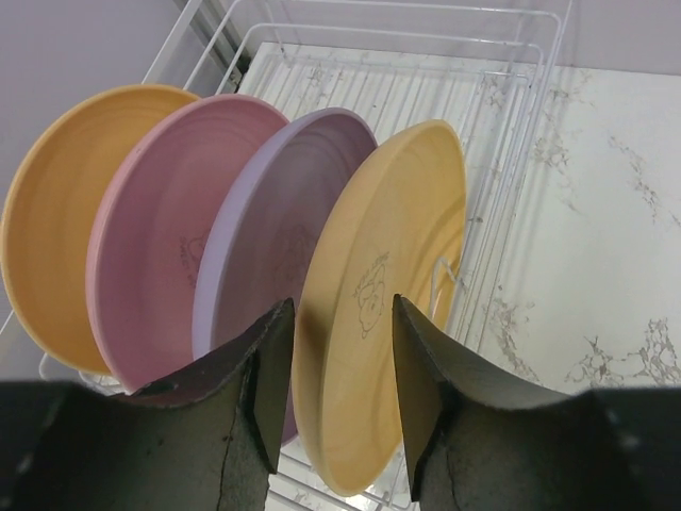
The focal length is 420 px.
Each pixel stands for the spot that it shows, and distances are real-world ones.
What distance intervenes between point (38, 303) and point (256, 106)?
17.2 centimetres

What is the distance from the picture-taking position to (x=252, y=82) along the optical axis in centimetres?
46.9

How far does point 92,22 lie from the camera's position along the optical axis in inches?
13.97

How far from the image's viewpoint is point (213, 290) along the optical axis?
0.534ft

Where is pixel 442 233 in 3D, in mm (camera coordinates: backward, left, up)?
(-283, -65, 16)

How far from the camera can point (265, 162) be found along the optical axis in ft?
0.569

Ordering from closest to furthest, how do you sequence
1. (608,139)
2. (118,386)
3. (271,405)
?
(271,405)
(608,139)
(118,386)

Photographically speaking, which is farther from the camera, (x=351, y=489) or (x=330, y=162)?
(x=330, y=162)

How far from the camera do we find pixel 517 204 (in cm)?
35.0

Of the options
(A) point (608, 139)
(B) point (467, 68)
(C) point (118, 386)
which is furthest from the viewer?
(B) point (467, 68)

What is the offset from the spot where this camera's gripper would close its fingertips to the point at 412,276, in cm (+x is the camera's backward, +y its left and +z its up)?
(-10.6, -4.2, 0.7)

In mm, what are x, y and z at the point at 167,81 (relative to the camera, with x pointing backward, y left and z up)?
(-441, 191, 187)

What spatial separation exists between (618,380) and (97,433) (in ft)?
1.104

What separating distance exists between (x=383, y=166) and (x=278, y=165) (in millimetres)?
58

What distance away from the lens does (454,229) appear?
295 mm

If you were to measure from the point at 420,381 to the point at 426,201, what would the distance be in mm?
170

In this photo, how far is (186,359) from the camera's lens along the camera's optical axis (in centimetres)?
26.6

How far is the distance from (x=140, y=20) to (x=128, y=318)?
1.074ft

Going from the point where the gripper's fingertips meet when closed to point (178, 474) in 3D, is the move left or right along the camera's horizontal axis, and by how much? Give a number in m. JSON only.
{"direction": "left", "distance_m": 0.021}

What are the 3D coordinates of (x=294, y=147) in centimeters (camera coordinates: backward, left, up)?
(-20.1, 2.5, 5.3)

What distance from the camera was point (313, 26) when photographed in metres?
0.403

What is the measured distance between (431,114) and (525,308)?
20.2cm

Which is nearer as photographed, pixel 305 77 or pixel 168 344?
pixel 168 344

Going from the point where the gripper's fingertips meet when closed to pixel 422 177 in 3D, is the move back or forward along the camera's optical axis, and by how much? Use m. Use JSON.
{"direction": "forward", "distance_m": 0.073}

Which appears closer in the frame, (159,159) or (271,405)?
(271,405)

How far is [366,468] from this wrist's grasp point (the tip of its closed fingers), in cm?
11.1

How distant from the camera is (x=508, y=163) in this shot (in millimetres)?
360
